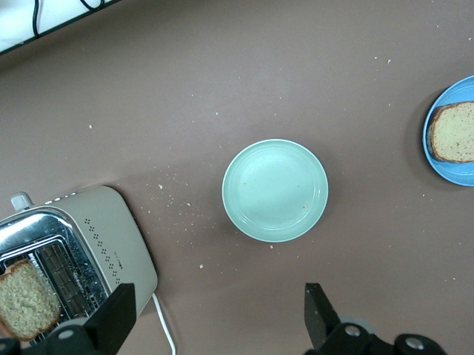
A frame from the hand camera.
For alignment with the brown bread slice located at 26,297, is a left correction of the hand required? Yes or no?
yes
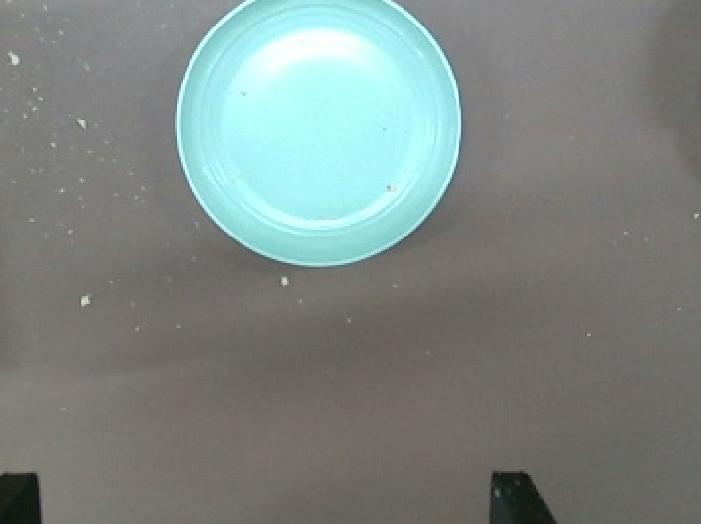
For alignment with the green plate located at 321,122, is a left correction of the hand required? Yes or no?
no
